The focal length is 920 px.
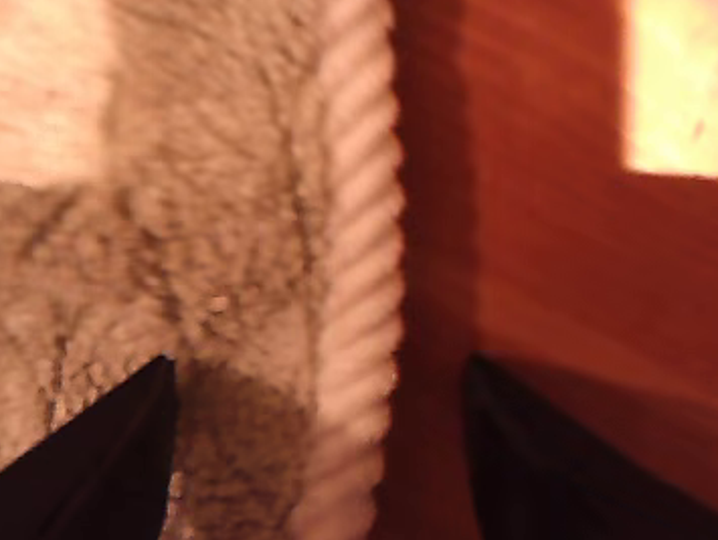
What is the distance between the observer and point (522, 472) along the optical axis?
10.8cm

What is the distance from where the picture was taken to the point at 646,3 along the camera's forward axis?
0.384 ft

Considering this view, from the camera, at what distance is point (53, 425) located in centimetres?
14.1

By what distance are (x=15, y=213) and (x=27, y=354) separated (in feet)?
0.073

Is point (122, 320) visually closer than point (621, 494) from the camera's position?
No

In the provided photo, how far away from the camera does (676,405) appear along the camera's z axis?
0.434 feet

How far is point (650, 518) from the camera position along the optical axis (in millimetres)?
91

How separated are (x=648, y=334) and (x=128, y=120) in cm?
7.8

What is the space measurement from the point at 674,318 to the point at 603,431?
19mm

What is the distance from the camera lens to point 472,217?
130mm

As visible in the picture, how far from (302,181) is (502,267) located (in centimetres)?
3.1

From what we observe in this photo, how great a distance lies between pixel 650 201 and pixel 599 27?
0.024 meters

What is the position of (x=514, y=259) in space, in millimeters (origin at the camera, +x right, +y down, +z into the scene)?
(22, -2, 130)

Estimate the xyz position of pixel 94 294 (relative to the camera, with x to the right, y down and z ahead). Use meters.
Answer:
(-0.039, 0.004, 0.134)

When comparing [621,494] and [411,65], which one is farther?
[411,65]

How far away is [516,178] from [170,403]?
0.183 ft

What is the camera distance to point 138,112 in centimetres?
12.7

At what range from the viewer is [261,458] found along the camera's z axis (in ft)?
0.427

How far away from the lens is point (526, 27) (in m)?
0.121

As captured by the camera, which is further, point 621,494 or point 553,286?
point 553,286

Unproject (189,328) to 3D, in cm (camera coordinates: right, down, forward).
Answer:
(-2.4, 0.8, 13.2)
